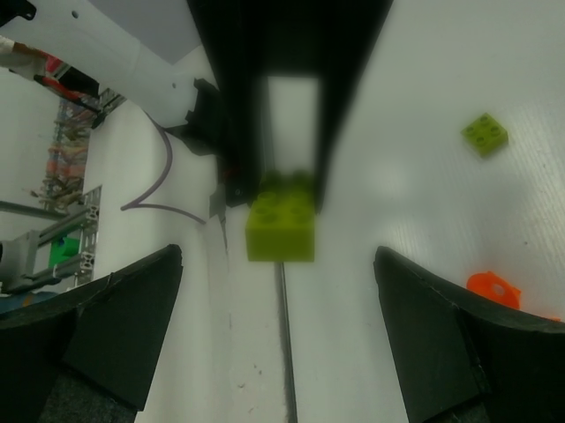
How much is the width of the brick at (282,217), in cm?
approximately 3.1 centimetres
